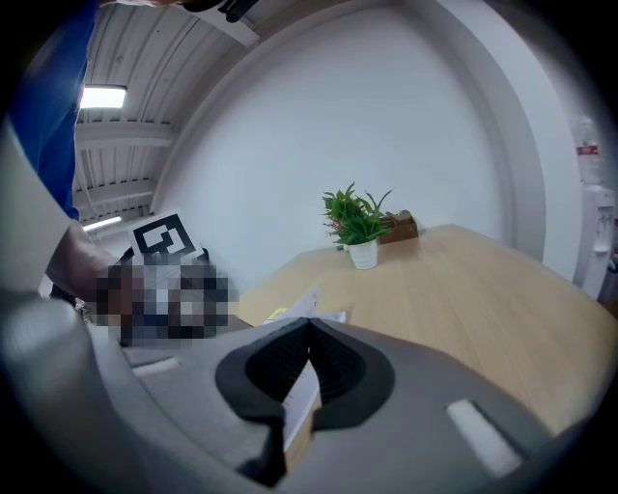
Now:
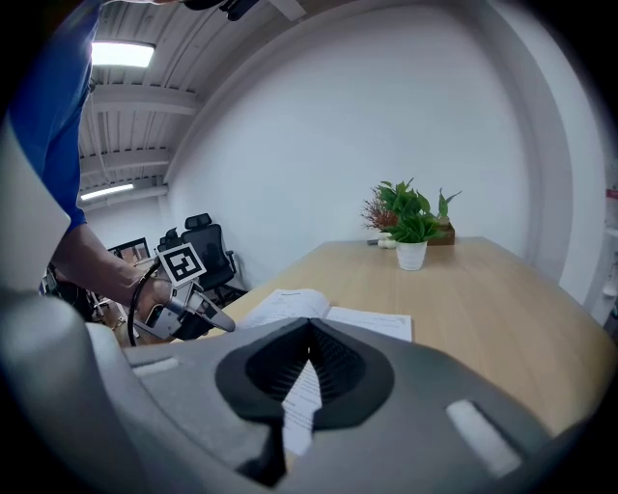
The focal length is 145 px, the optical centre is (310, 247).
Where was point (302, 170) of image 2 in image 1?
[271, 188]
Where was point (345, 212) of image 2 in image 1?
[314, 222]
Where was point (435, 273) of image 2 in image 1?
[389, 268]
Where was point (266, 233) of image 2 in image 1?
[248, 251]
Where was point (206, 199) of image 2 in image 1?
[191, 224]
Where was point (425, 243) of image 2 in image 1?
[373, 242]
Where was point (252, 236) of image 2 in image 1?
[236, 256]
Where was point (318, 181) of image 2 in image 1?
[286, 197]
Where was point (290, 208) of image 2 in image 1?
[265, 225]
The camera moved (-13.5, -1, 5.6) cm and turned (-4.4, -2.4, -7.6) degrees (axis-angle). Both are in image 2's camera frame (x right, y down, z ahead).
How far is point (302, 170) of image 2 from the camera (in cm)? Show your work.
Same point in image 1: (271, 188)
Lens distortion: too large to triangulate
Estimated depth ≈ 100.0 cm
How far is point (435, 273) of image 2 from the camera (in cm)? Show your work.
Same point in image 1: (389, 268)
Lens distortion: too large to triangulate
Estimated depth ≈ 37.7 cm
